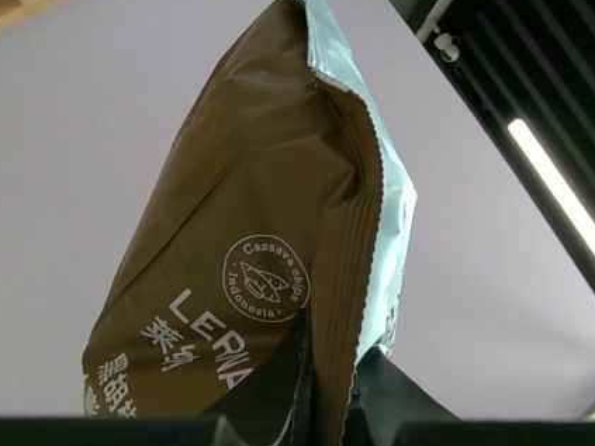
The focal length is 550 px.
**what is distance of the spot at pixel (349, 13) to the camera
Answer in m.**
0.93 m.

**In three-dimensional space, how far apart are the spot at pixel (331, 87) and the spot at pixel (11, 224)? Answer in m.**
roughly 0.77 m

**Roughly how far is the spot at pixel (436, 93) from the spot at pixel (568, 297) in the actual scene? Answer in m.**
Approximately 0.41 m.

